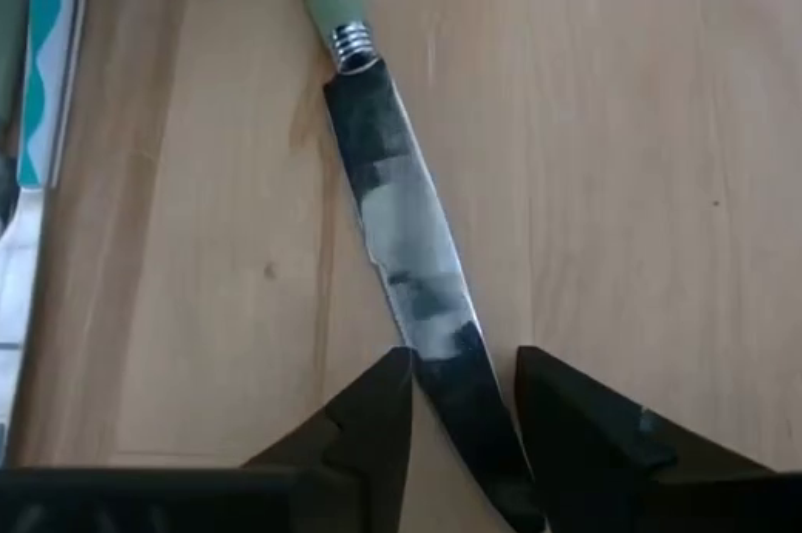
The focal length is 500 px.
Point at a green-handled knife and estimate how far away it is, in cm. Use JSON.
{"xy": [400, 208], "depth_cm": 10.7}
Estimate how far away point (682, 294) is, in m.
0.101
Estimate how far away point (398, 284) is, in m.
0.104
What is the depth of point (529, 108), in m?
0.112
